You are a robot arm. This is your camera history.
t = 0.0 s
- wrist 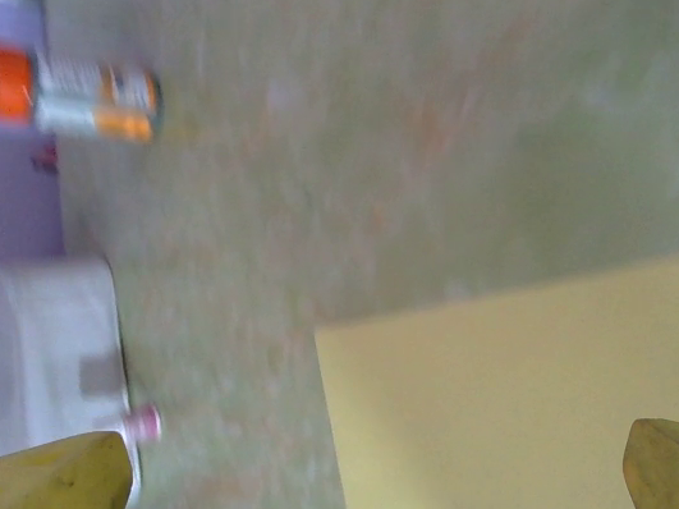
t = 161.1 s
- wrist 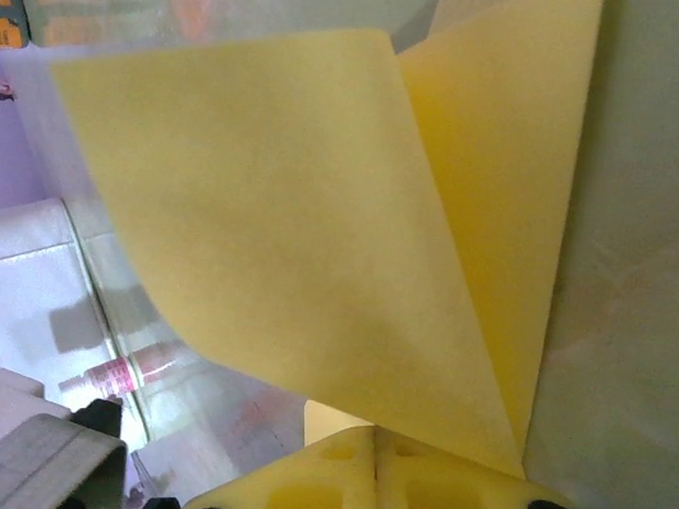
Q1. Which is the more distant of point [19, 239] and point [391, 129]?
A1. Of point [19, 239] and point [391, 129], the one sitting further away is point [19, 239].

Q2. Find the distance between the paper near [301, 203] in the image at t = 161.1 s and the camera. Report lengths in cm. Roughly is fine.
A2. In camera coordinates, the paper near [301, 203] in the image at t = 161.1 s has a depth of 7 centimeters.

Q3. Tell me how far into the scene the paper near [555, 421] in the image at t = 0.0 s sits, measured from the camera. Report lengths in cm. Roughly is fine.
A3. In camera coordinates, the paper near [555, 421] in the image at t = 0.0 s has a depth of 17 centimeters.

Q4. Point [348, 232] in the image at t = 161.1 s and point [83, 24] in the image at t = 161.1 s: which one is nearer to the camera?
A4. Of point [348, 232] in the image at t = 161.1 s and point [83, 24] in the image at t = 161.1 s, the camera is closer to point [348, 232] in the image at t = 161.1 s.

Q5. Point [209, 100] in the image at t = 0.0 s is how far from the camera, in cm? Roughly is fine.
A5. The depth of point [209, 100] in the image at t = 0.0 s is 35 centimeters.

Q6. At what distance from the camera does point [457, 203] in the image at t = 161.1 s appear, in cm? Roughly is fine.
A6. Point [457, 203] in the image at t = 161.1 s lies at roughly 6 centimeters from the camera.

